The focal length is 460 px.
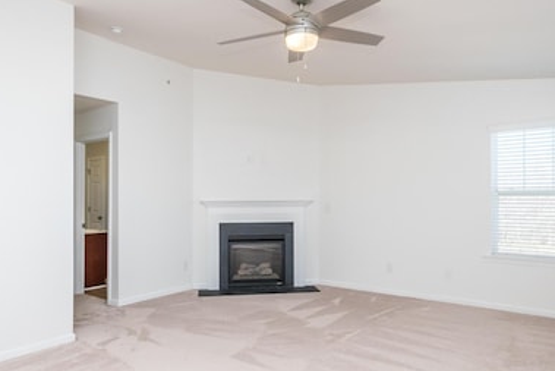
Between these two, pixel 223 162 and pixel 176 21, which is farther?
pixel 223 162

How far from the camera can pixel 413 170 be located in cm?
597

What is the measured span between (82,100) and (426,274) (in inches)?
181

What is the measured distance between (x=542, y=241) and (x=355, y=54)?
9.65 feet

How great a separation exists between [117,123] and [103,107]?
42cm

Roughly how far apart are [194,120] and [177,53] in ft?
3.59

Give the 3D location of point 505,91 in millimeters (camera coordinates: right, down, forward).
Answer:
(2602, -1071, 5435)

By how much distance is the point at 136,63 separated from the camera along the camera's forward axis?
17.1 feet

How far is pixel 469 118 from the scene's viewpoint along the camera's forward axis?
565 centimetres

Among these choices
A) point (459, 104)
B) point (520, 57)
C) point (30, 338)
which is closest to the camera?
point (30, 338)

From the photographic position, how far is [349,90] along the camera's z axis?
6409 millimetres

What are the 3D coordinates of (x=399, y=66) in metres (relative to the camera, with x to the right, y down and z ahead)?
(1.32, -1.30, 5.15)

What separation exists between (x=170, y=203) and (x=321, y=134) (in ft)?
7.76

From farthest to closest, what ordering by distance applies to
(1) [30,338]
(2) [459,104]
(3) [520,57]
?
(2) [459,104] → (3) [520,57] → (1) [30,338]

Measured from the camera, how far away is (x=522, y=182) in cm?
539

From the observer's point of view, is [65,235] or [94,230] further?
[94,230]

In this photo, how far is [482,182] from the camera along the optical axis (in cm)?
557

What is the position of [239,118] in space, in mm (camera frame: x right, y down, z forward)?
(-529, -914, 6238)

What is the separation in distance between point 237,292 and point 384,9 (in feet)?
12.3

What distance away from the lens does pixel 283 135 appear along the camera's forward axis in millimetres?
6464

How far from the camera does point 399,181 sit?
6067 mm

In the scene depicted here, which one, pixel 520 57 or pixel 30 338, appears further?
pixel 520 57

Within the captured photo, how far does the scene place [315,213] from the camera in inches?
259
